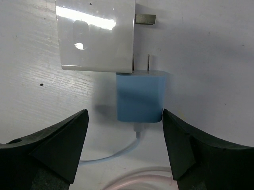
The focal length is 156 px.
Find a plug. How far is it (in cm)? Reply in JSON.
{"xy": [139, 97], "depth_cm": 13.0}
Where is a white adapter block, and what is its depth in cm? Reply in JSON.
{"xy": [95, 35], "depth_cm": 11.2}
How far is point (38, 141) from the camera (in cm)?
7.5
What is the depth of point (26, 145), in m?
0.067
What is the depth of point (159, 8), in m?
0.128
